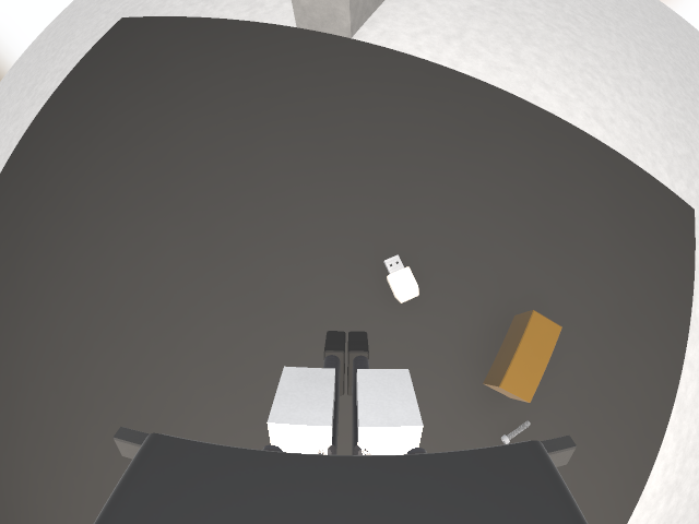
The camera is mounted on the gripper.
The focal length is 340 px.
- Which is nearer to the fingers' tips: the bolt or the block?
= block
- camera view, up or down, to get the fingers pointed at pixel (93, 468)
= down
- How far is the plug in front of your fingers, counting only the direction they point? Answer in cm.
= 11.8
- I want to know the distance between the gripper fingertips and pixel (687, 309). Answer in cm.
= 38.4
